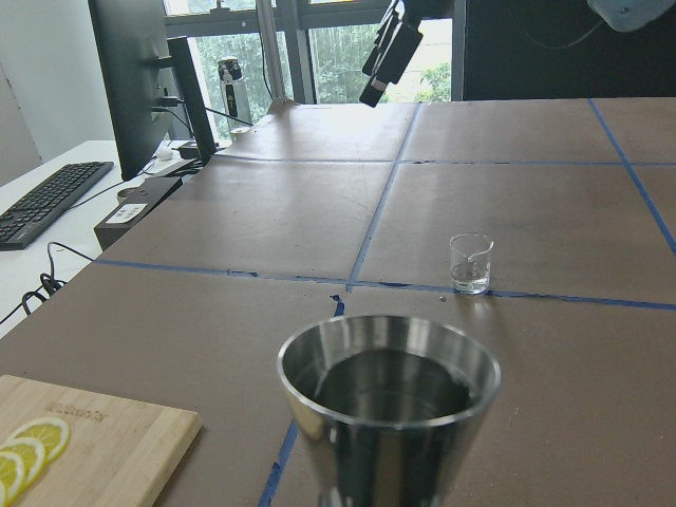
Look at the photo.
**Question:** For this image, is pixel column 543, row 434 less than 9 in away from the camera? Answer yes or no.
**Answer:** No

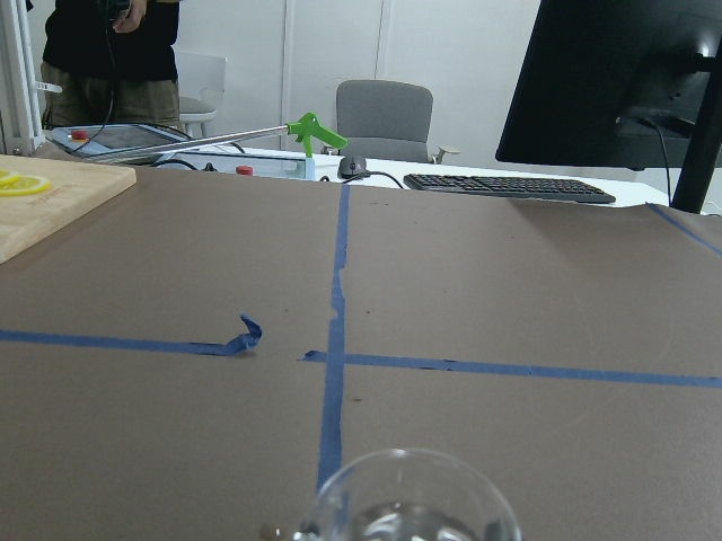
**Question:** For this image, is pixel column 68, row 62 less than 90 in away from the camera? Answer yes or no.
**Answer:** Yes

